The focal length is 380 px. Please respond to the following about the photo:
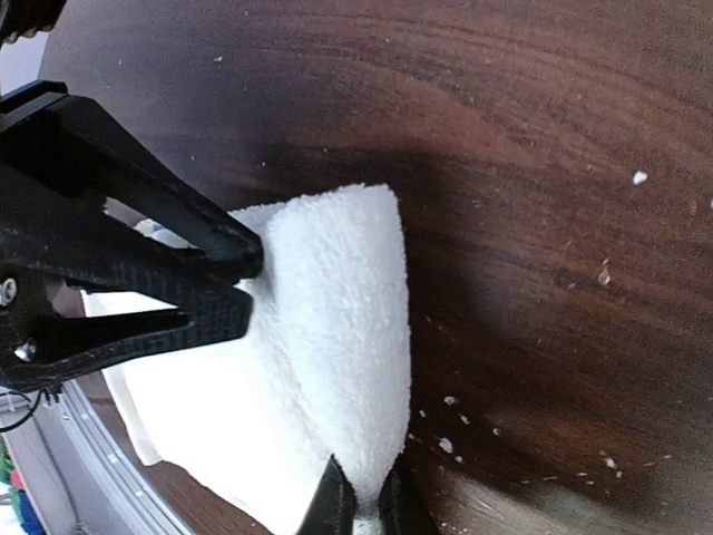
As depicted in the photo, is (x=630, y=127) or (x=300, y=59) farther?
(x=300, y=59)

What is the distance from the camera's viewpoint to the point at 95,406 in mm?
264

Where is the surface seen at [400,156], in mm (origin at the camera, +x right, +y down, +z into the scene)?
(11, -31, 103)

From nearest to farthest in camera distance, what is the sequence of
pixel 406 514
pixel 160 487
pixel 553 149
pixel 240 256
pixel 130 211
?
pixel 406 514
pixel 553 149
pixel 240 256
pixel 130 211
pixel 160 487

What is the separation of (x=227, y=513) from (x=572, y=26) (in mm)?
258

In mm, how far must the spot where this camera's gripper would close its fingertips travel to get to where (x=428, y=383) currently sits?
30

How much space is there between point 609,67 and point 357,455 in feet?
0.367

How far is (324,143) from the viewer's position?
116 mm

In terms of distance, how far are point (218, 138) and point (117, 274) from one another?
0.089 meters

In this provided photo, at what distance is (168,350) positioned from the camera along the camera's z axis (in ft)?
0.295

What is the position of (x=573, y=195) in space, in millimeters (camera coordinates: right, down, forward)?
(51, -17, 81)

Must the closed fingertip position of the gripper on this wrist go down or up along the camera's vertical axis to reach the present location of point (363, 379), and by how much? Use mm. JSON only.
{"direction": "up", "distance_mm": 28}

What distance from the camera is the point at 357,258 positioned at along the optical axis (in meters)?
0.088

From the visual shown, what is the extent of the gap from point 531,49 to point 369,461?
0.109 m

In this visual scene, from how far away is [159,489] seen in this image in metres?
0.216

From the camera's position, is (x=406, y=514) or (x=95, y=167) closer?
(x=406, y=514)

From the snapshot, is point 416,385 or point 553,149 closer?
point 553,149

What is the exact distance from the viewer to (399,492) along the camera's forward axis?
0.069m

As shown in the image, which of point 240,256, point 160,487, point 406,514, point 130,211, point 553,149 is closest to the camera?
point 406,514

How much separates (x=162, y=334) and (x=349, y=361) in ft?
0.159

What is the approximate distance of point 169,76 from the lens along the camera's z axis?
159 mm

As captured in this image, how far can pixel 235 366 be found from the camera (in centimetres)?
13.2

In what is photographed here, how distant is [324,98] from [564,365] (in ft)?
0.348

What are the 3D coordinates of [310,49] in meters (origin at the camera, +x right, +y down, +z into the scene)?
(-0.018, -0.074, 0.115)

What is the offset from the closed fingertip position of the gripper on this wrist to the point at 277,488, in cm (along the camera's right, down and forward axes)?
(-3.6, 3.7, 4.1)

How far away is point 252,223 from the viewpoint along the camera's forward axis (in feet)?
0.378

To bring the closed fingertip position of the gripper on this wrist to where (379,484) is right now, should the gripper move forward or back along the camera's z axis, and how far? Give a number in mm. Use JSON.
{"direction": "back", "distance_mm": 18}
